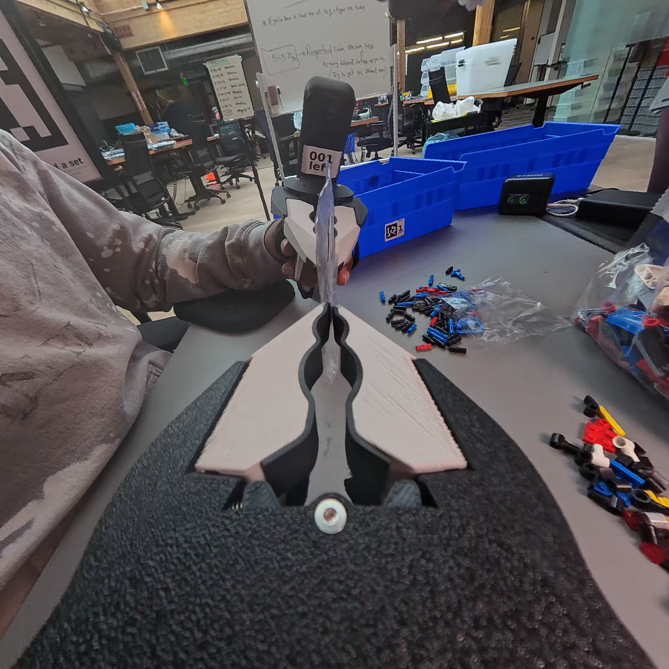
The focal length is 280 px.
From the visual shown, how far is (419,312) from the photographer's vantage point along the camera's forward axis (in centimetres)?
33.8

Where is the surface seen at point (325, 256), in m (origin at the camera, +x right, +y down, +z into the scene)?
(-0.005, -0.042, 0.151)

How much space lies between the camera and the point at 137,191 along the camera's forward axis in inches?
114.62

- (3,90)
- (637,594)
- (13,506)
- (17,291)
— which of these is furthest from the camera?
(3,90)

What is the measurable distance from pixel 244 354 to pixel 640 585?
0.334 m

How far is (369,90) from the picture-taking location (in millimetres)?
2008

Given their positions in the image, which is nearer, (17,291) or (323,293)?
(323,293)

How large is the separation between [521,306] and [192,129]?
15.996 feet

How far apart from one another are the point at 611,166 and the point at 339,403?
13.670 ft

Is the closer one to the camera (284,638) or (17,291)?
(284,638)

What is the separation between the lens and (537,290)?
13.23 inches

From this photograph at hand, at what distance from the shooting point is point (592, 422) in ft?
0.674

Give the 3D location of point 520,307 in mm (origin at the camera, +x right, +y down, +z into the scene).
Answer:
(205, -31, 311)

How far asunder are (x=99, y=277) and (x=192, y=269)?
112mm

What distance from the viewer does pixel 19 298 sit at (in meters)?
0.221

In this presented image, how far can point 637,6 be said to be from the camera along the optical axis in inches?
130.54

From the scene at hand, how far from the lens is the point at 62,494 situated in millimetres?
205

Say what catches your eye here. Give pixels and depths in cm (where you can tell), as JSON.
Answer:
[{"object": "clear bag", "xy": [507, 311]}, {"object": "full parts bag", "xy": [631, 325], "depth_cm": 20.8}]
